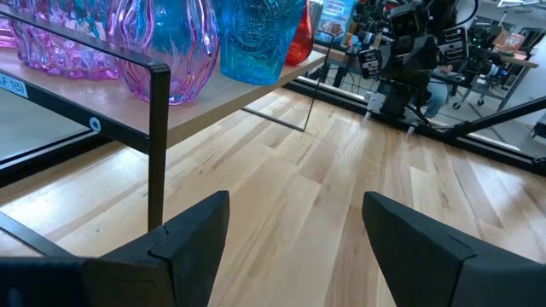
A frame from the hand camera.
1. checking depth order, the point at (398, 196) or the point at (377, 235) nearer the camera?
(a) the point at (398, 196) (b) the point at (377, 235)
(b) the point at (377, 235)
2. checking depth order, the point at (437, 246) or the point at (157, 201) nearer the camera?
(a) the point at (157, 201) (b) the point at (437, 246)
(b) the point at (437, 246)
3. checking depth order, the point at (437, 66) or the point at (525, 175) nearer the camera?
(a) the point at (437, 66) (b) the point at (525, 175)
(a) the point at (437, 66)
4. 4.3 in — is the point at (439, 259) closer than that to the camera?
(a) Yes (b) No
(a) Yes
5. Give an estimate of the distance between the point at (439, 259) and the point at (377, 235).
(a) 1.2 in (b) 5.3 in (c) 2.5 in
(a) 1.2 in
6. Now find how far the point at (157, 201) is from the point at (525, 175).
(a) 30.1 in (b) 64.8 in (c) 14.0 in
(a) 30.1 in
